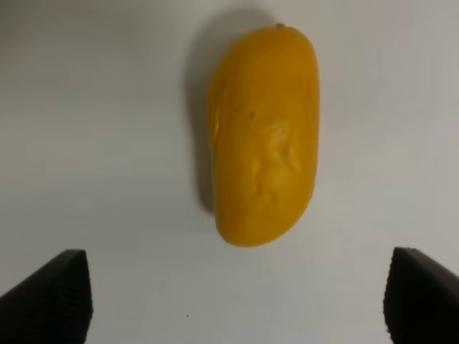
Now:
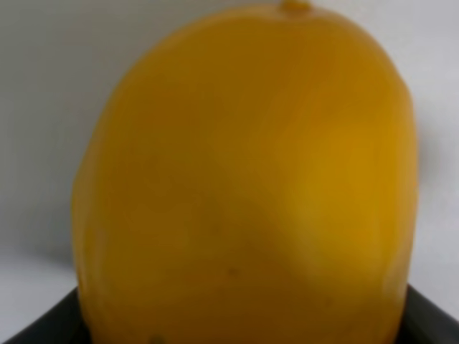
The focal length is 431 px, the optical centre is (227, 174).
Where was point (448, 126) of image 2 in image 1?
[344, 80]
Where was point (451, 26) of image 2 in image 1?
[345, 36]
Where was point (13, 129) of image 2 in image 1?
[157, 61]
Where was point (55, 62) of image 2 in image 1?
[185, 32]
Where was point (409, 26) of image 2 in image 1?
[329, 35]
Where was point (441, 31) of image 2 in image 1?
[341, 38]
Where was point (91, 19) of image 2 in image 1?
[205, 16]
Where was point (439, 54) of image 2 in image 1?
[340, 47]
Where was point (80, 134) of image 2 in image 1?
[187, 67]
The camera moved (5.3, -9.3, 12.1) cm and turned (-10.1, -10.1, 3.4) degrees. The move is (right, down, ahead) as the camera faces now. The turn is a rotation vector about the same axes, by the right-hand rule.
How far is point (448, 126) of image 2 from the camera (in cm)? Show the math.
Match in image 1: (344, 80)
Lens distortion: small
Without the rotation = (344, 80) rotated by (10.1, 10.1, -3.4) degrees = (432, -24)
Shift in y = -24 - 126 = -150 px
Pixels from centre = -24 - 174 = -198 px
Depth = (focal length × move down - pixels from centre × move ahead) / shift = (431 × (-9.3) - (-198) × 12.1) / (-150) = (-4008.3 - (-2395.8)) / (-150) = -1612.5 / (-150) = 10.8 cm
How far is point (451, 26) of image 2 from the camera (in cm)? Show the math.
Match in image 1: (345, 36)
Lens distortion: small
Without the rotation = (345, 36) rotated by (10.1, 10.1, -3.4) degrees = (433, -78)
Shift in y = -78 - 26 = -104 px
Pixels from centre = -78 - 174 = -252 px
Depth = (focal length × move down - pixels from centre × move ahead) / shift = (431 × (-9.3) - (-252) × 12.1) / (-104) = (-4008.3 - (-3049.2)) / (-104) = -959.1 / (-104) = 9.2 cm
